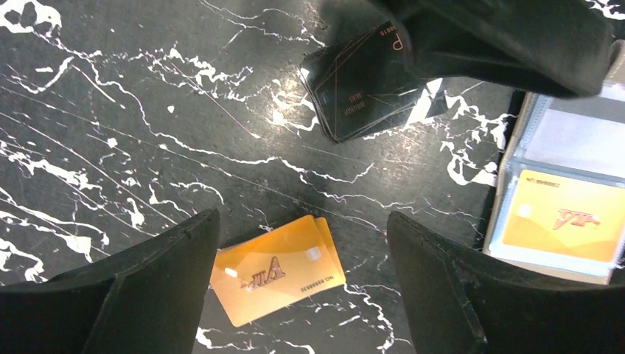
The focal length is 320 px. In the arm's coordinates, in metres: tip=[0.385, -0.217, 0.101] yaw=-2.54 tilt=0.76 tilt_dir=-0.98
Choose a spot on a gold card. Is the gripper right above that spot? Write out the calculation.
Gold card: at (565, 221)
Spot straight below the gripper: (302, 192)
Offset right in the picture ≈ 0.186 m
Offset up in the picture ≈ -0.019 m
Picture right, in the arm's axes = (cos(yaw), sin(yaw)) = (cos(-2.54), sin(-2.54)) = (-0.824, -0.566)
Picture up, in the arm's axes = (-sin(yaw), cos(yaw)) = (0.566, -0.824)
Move = offset right × picture right + offset up × picture up = 0.186 × (-0.824, -0.566) + (-0.019) × (0.566, -0.824) = (-0.164, -0.090) m
Goal = tip + move = (0.385, -0.217) + (-0.164, -0.090) = (0.221, -0.307) m
Distance to move = √((-0.164)² + (-0.090)²) = 0.187 m
Lined up (within 0.02 m)? 0.187 ≥ 0.02, so no
